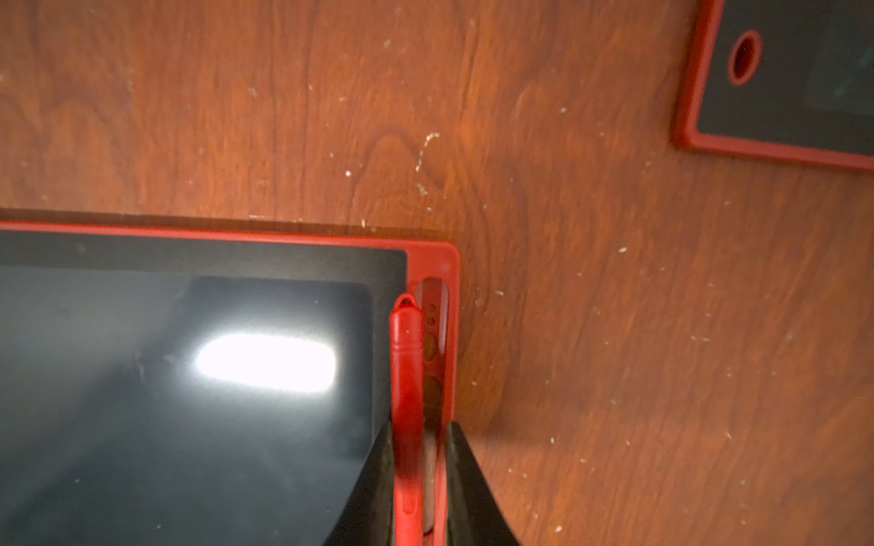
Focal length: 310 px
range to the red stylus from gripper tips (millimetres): 20
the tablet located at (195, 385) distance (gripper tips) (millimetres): 73
